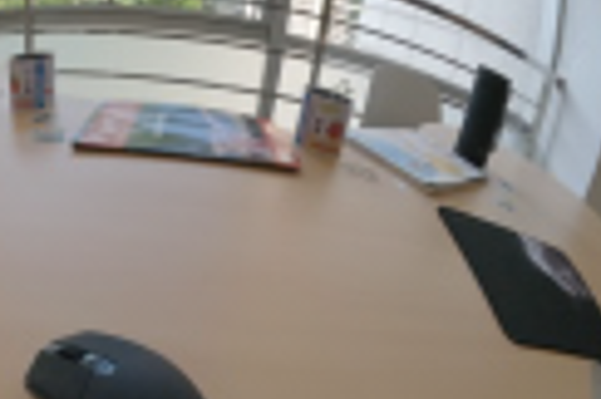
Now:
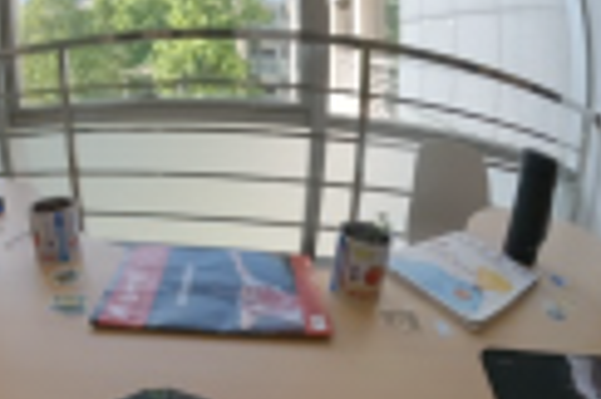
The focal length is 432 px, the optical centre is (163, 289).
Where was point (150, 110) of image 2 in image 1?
[108, 17]
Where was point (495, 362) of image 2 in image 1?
[451, 218]
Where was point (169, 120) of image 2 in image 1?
[129, 26]
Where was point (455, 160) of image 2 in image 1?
[410, 87]
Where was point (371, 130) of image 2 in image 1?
[329, 53]
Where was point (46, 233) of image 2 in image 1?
[25, 80]
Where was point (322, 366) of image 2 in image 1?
[293, 190]
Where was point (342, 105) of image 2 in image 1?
[302, 27]
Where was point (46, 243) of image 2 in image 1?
[24, 90]
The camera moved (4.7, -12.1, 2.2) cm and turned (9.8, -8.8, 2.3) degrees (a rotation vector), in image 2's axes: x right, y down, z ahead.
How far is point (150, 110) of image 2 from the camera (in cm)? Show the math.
In image 1: (108, 17)
Lens distortion: too large to triangulate
Depth ≈ 181.7 cm
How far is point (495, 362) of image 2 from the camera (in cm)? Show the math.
In image 1: (451, 218)
Lens distortion: too large to triangulate
Depth ≈ 38.9 cm
